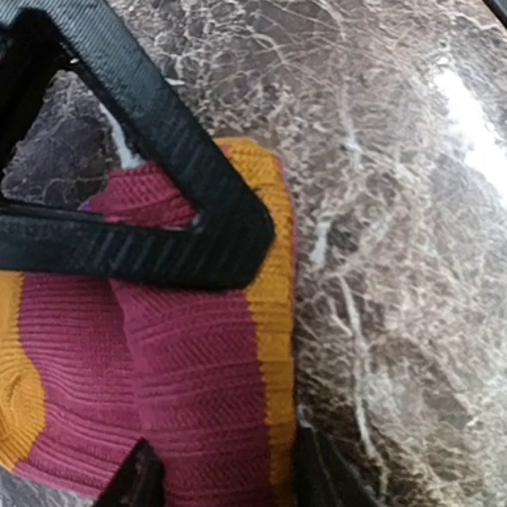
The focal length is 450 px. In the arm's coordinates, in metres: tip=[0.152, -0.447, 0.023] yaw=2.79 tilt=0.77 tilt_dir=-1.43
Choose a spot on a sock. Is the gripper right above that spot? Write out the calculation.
Sock: at (168, 385)
Where the gripper would land: (232, 450)
Offset right in the image: about -0.004 m
Offset up in the image: about 0.018 m
Image right, in the arm's axes = (cos(yaw), sin(yaw)) = (cos(2.79), sin(2.79)) = (-0.939, 0.344)
Image up, in the arm's axes = (-sin(yaw), cos(yaw)) = (-0.344, -0.939)
Move = offset right * image right + offset up * image up = -0.004 * (-0.939, 0.344) + 0.018 * (-0.344, -0.939) = (-0.002, -0.018) m
Goal = tip + move = (0.152, -0.447) + (-0.002, -0.018) = (0.150, -0.465) m
Length of the move = sqrt((-0.002)^2 + (-0.018)^2) = 0.018 m
Lined up (within 0.02 m)? 0.018 < 0.02, so yes
